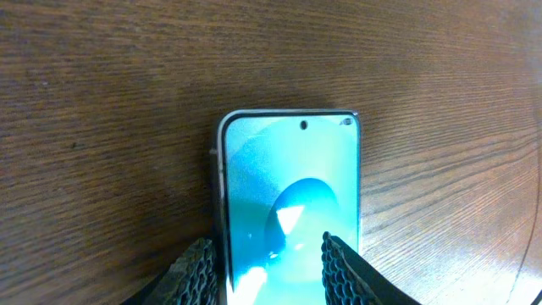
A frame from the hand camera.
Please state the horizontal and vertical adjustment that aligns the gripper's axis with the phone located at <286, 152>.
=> 0.6 centimetres right, 2.8 centimetres up
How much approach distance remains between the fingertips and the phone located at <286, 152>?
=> 1.9 centimetres
